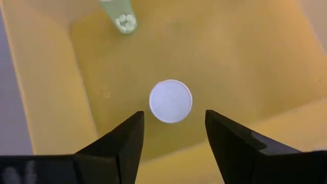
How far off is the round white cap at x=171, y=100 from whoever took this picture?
The camera is 9.6 cm from the round white cap at x=171, y=100.

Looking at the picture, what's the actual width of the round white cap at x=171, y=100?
About 2.5 cm across.

